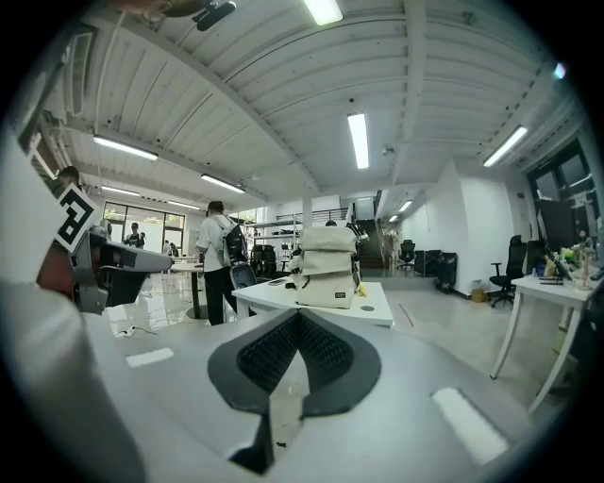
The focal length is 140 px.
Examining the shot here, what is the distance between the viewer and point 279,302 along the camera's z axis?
0.626 meters

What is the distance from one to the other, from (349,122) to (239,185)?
10.184 ft

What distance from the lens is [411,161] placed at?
2.375 meters

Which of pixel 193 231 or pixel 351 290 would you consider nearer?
pixel 351 290

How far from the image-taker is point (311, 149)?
2.386 meters

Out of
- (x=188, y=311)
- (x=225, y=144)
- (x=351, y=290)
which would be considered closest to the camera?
(x=351, y=290)

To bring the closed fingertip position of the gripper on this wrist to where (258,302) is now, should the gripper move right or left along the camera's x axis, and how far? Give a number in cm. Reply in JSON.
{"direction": "left", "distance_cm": 20.4}

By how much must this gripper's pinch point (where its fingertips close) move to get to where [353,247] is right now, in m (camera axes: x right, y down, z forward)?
(0.268, -0.009, 0.568)

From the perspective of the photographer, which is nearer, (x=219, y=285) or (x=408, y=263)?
(x=219, y=285)

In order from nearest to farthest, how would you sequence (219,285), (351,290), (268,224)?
1. (351,290)
2. (219,285)
3. (268,224)

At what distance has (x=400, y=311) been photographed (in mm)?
1868

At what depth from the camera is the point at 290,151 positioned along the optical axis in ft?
7.614

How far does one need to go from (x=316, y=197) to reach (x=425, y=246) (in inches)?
140.20

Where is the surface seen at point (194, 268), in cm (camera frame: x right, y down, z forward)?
(-148.6, 41.7, 170.3)

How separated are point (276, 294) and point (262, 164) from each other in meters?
2.901

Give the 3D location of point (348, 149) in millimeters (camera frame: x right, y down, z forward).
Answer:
(901, -1677, 2328)

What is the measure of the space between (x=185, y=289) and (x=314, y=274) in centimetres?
368.3

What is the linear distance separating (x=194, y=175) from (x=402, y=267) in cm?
702.7

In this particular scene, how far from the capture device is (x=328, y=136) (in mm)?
2024

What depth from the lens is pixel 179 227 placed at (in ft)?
14.545

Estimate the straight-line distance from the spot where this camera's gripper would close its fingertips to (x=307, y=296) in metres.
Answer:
0.543

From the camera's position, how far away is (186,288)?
2817 millimetres

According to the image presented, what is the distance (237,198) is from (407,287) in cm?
572.7

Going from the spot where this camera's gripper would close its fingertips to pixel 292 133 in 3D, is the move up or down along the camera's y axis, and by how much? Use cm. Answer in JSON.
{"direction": "up", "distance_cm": 174.8}

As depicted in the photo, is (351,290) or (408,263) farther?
(408,263)

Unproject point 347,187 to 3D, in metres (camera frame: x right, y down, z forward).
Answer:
(1.278, -1.400, 3.615)

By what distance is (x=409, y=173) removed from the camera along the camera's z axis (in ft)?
9.169
